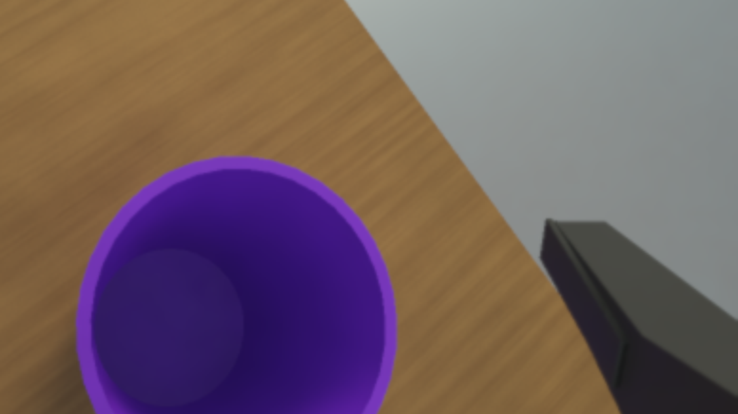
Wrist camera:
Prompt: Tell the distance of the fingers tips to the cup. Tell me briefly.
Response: approx 15.9 cm

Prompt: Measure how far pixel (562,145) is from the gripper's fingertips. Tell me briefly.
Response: Around 24.3 cm to pixel (562,145).

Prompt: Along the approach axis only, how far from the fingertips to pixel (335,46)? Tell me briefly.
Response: Pixel (335,46): 19.2 cm.

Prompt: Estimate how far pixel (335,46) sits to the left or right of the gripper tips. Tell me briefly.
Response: 2.8 cm to the right to line up with pixel (335,46).

